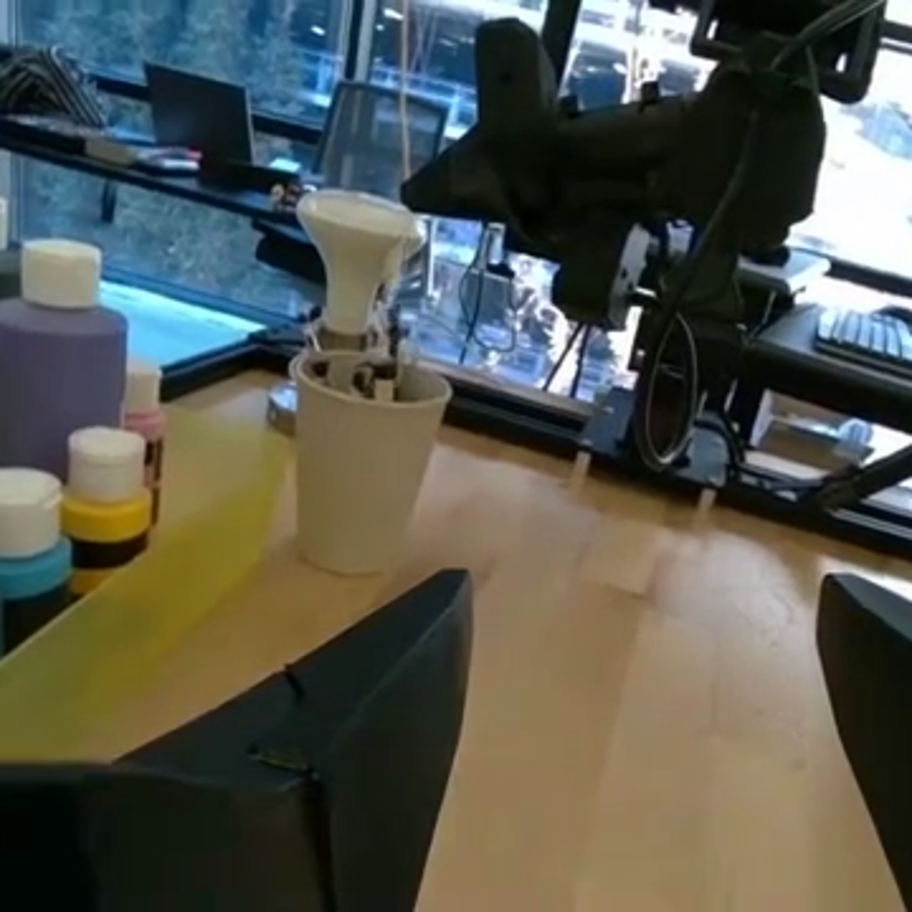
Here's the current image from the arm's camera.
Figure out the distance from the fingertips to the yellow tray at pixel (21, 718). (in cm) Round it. 25
